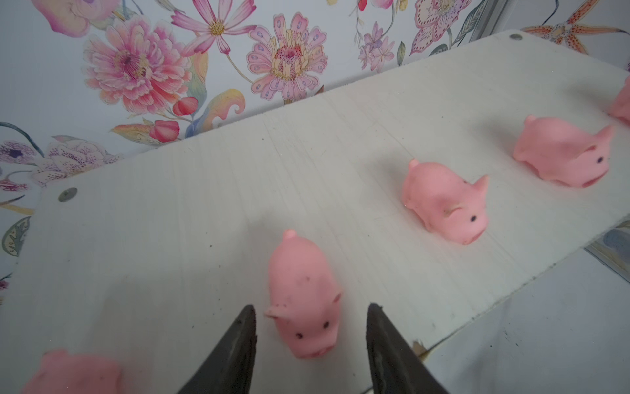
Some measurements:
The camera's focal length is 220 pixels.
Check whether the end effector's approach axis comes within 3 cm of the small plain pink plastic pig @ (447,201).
No
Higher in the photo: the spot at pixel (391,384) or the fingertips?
The fingertips
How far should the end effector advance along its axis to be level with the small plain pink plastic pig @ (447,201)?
3.8 cm
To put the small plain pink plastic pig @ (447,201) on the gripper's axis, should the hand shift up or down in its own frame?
Up
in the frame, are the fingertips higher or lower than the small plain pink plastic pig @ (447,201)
Lower
